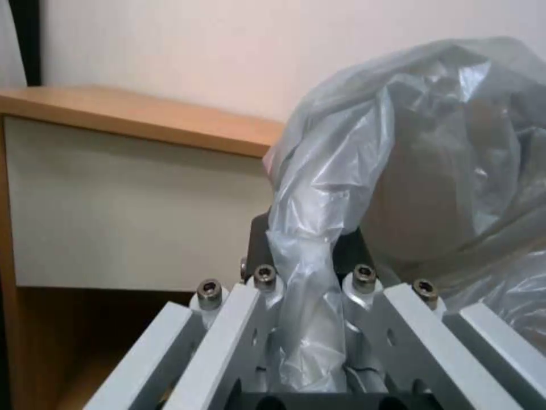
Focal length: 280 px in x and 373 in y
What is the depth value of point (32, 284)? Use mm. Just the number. 312
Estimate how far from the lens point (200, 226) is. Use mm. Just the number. 344
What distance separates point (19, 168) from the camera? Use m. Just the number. 0.282
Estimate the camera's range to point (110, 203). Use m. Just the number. 0.311
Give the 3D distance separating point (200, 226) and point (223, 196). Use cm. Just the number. 4.0
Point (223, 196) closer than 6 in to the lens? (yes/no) No.
